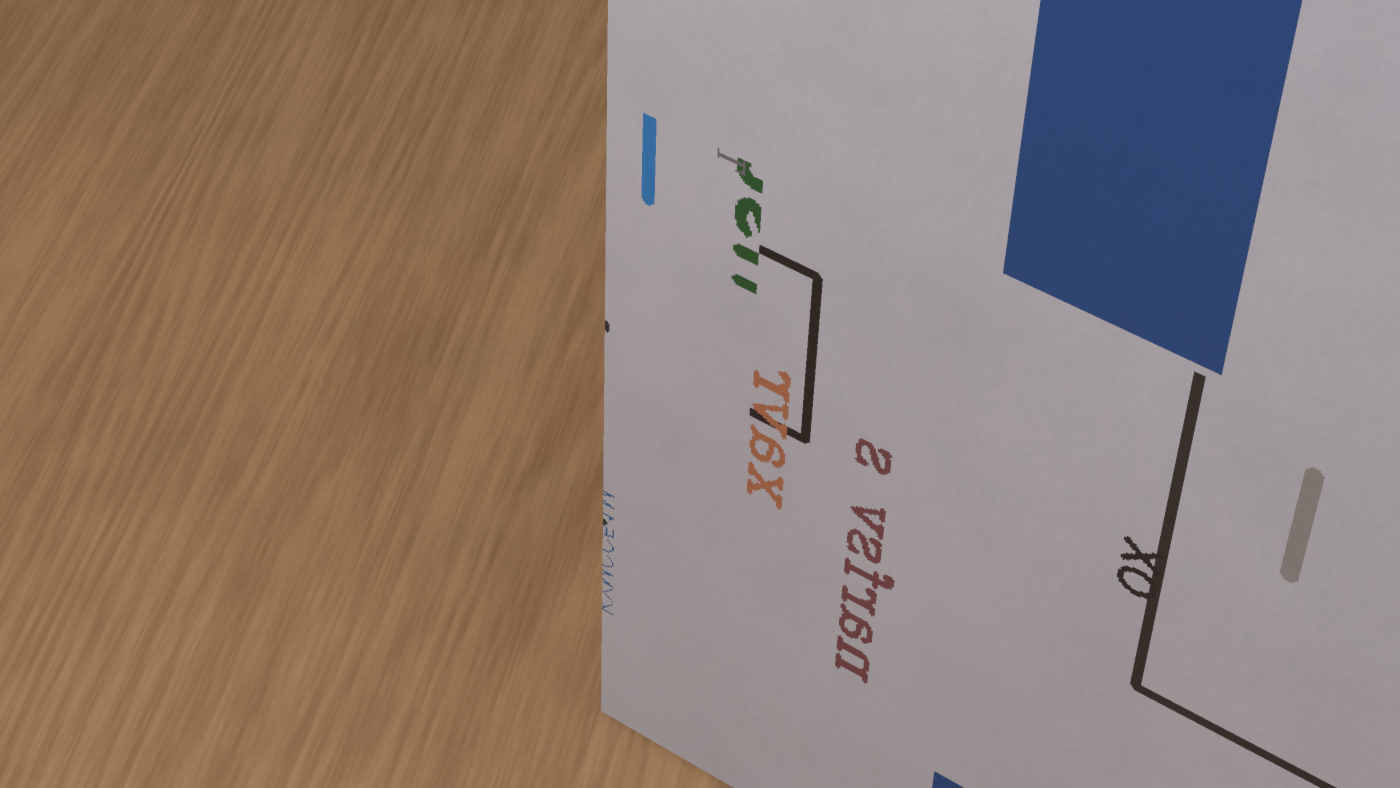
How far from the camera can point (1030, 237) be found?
33.2 cm

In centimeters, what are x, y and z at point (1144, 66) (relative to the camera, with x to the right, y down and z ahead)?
(4.8, -3.6, 30.7)

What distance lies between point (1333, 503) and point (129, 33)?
322mm

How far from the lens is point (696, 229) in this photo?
1.204 ft

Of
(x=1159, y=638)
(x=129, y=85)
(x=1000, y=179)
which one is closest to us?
(x=1000, y=179)

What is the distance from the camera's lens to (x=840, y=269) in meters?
0.355

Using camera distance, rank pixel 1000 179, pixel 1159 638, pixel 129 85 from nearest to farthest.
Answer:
pixel 1000 179 < pixel 1159 638 < pixel 129 85

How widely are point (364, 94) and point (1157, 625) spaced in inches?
10.02

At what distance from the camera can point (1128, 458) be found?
0.343 m

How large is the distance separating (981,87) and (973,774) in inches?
4.55

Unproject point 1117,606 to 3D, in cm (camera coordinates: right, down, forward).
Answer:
(5.3, 2.7, 35.9)

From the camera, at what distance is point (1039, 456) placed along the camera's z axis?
352mm

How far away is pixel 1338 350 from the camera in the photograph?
313 millimetres

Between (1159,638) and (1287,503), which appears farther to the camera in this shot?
(1159,638)

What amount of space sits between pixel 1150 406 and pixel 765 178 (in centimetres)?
5.6

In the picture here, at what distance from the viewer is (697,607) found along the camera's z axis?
16.32 inches

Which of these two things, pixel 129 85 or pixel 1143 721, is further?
pixel 129 85

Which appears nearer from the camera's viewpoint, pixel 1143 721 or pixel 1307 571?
pixel 1307 571

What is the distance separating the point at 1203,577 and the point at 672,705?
11.2 cm

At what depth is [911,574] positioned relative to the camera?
38.0cm

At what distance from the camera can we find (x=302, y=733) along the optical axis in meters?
0.442

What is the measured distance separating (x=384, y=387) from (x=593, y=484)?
44 mm

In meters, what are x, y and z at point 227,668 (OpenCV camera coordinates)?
(-0.075, 0.044, 0.451)
